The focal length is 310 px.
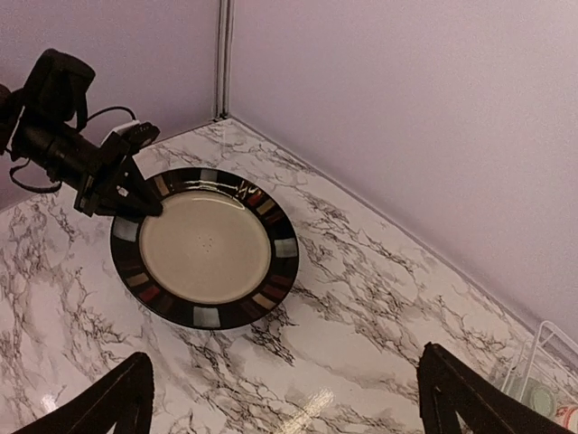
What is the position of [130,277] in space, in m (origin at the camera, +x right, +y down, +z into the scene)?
(-0.155, 0.064, 0.290)

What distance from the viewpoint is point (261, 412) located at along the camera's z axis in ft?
0.989

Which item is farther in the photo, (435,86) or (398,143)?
(398,143)

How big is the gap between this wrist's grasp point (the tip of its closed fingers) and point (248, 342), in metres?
0.295

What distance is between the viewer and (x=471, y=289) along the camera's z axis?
17.98 inches

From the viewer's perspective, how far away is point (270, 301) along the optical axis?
0.317m

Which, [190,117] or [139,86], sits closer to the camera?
[139,86]

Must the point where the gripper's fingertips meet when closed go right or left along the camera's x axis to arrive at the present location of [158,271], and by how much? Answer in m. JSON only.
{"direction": "left", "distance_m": 0.135}

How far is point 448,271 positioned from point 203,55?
733 millimetres

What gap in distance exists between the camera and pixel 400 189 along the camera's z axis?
1.774 feet

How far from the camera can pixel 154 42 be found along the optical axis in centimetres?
58.7

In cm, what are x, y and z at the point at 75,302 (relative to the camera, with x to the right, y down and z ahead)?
(-28.9, 12.3, 36.0)

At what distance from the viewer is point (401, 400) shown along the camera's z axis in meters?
0.321

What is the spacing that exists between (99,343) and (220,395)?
0.169 meters

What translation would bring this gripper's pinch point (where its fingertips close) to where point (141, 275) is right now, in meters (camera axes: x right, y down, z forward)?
(-0.148, 0.012, 0.207)

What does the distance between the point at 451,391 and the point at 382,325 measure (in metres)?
0.358

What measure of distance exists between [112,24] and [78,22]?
0.250 ft

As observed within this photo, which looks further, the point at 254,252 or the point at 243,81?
the point at 243,81

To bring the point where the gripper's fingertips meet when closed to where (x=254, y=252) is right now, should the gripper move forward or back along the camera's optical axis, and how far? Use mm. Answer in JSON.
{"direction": "forward", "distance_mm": 274}

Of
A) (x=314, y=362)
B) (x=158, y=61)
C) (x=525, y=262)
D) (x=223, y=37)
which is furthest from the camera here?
(x=223, y=37)

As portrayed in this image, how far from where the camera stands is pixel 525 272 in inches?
15.92

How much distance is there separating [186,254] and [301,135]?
1.373ft

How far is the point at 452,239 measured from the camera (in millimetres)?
495

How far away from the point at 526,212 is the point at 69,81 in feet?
2.027

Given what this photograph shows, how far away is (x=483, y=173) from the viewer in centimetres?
40.9

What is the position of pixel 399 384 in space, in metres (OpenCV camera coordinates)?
(0.151, 0.216, 0.336)

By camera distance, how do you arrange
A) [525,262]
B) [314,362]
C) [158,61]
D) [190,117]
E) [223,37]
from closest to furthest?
[314,362] → [525,262] → [158,61] → [223,37] → [190,117]
